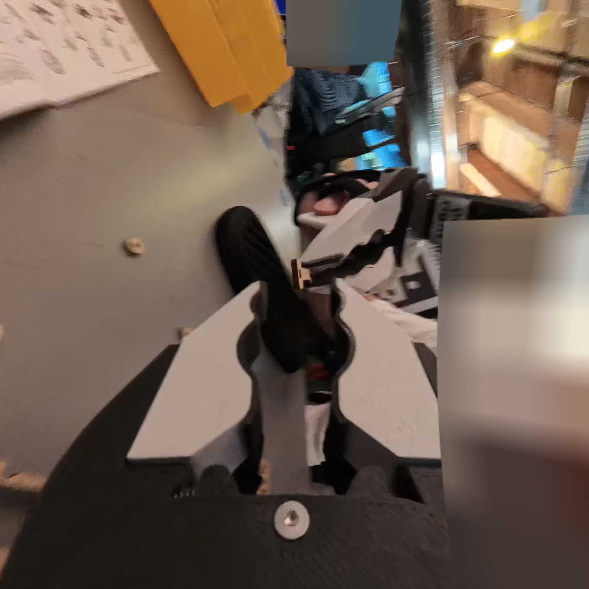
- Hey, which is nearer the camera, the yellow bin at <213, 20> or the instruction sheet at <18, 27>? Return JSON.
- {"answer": "instruction sheet"}
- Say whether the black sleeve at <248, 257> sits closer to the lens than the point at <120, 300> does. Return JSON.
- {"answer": false}
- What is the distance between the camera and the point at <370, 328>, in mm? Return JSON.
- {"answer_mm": 99}
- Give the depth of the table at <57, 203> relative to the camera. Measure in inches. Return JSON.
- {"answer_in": 5.4}
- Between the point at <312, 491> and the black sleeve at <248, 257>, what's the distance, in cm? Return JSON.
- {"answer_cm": 23.8}
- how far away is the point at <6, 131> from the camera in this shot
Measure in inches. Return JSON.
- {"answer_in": 5.0}
